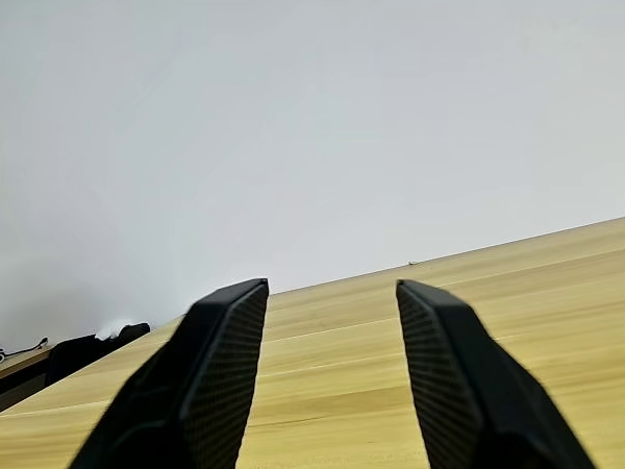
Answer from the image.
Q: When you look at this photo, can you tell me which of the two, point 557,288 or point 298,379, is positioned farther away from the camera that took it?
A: Point 557,288
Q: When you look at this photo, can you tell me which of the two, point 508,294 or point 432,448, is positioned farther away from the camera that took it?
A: Point 508,294
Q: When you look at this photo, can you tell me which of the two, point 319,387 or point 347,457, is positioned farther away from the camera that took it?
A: Point 319,387
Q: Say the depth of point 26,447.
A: 35.6 cm
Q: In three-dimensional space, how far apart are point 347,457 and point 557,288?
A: 38.0 cm
